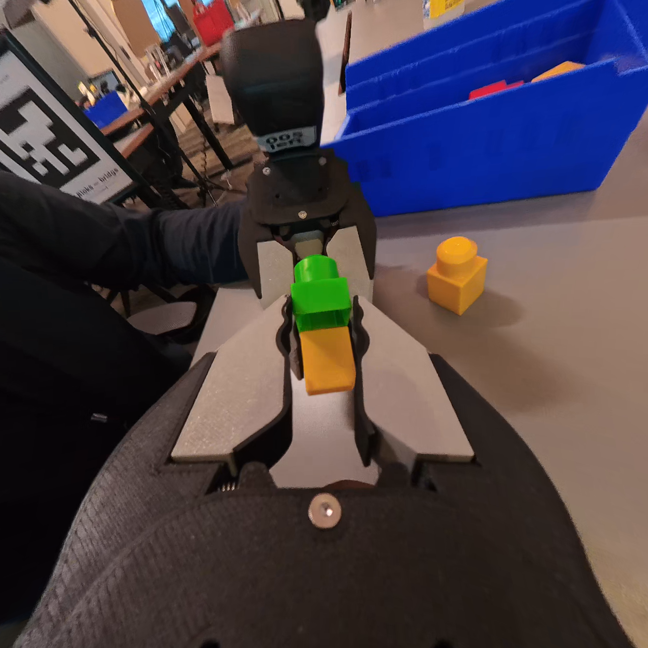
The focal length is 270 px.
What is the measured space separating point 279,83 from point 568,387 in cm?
23.3

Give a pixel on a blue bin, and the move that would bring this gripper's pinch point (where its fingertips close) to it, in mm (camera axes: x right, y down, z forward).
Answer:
(491, 140), offset (139, -138, 74)

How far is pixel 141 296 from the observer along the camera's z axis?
2031 millimetres

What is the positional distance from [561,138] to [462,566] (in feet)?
0.978

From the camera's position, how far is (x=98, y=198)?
70.5cm

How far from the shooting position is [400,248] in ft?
0.968

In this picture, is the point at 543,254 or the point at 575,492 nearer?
the point at 575,492

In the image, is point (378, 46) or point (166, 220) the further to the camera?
point (378, 46)

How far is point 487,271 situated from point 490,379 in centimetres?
10.1

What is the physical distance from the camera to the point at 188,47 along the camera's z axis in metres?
3.713

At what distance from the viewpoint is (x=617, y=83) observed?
176mm

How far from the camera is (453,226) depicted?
283 mm

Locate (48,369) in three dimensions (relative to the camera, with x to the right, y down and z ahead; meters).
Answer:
(-0.287, 0.047, 0.283)

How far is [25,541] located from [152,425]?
0.354 meters

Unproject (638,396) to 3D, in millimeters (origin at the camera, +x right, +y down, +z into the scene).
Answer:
(183, 42, 159)

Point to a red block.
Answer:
(491, 91)

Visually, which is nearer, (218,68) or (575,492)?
(575,492)

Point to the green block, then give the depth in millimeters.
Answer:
[321, 298], 146 millimeters

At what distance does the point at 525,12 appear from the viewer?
29.1 cm

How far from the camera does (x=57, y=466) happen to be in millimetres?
271

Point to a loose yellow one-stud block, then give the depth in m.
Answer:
[456, 280], 0.202 m
